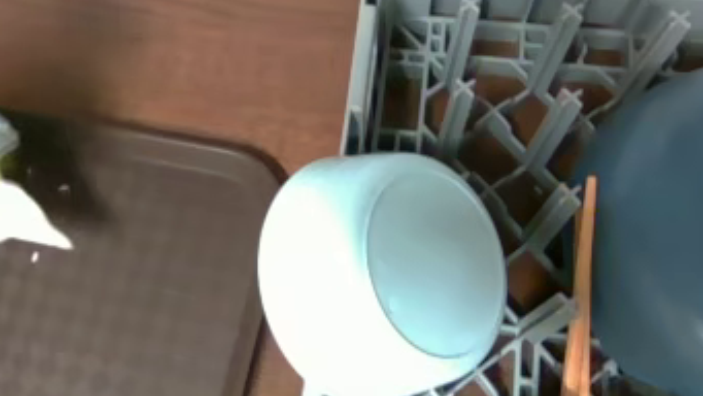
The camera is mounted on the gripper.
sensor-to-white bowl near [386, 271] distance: 27.1 centimetres.
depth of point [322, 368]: 28.0 centimetres.
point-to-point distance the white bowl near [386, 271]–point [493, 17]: 25.5 centimetres.
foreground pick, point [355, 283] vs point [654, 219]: Point [355, 283].
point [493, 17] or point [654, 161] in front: Point [654, 161].
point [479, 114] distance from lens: 44.8 centimetres.
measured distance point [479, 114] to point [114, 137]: 24.4 centimetres.
